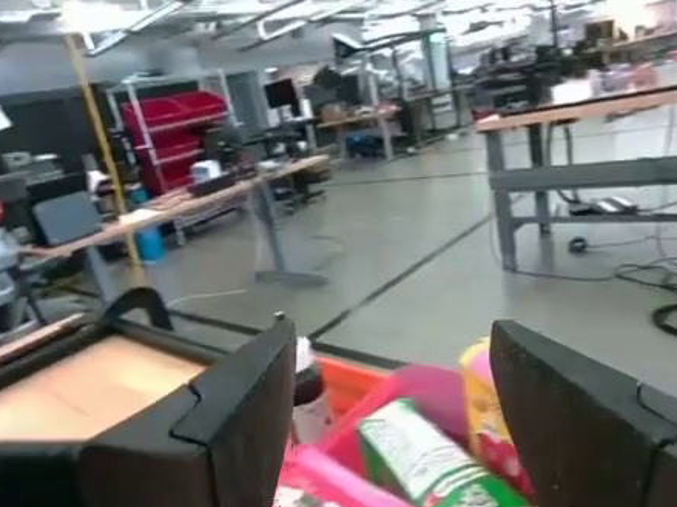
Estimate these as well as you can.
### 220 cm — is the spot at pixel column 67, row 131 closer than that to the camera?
no

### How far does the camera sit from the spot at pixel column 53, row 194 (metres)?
2.075 m

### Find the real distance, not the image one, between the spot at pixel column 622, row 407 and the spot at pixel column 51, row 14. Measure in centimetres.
552.5 cm

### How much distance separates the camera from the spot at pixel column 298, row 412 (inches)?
13.2 in

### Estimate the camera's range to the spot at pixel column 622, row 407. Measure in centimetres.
6.5 cm

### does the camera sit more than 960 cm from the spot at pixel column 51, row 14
no

